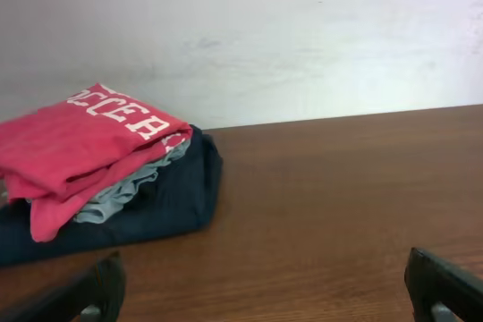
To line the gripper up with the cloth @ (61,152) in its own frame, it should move 21.4 cm to the left and 5.1 cm down.
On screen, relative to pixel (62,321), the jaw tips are higher.
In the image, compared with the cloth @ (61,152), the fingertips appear lower.
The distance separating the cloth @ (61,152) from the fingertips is 29.8 cm.
